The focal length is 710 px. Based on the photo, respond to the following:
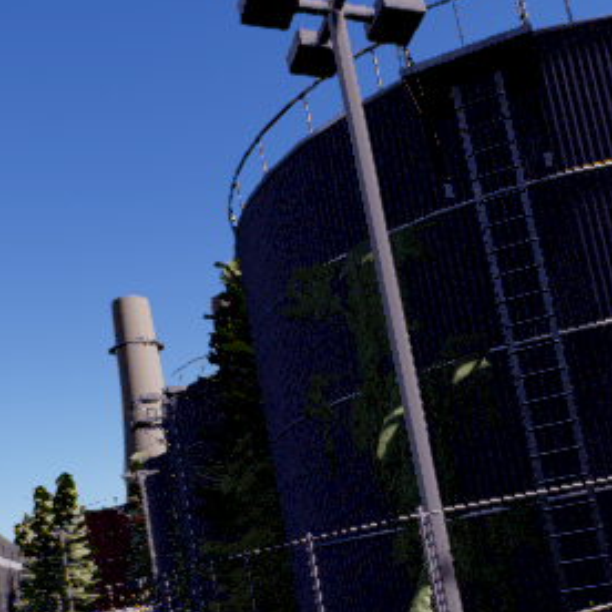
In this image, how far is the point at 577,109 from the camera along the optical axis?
1443 cm

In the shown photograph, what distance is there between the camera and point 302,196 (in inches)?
699

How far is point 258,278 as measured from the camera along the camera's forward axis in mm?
19847

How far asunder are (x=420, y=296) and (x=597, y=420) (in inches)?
176

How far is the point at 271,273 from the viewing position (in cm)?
1894

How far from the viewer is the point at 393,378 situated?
14.9 metres

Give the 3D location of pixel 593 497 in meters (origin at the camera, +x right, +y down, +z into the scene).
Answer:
(5.29, 3.48, 11.99)

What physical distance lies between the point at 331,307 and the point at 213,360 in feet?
46.0

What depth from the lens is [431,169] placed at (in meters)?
15.3

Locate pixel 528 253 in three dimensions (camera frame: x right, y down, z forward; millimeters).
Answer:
(4475, -1001, 13936)

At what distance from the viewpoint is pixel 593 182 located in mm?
13922

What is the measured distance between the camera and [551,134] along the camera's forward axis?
14428mm

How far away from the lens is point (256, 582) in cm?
2534

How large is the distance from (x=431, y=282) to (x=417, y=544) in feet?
17.8

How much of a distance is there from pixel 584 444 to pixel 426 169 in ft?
21.6

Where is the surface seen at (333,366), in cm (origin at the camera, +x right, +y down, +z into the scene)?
(73, 146, 1639)
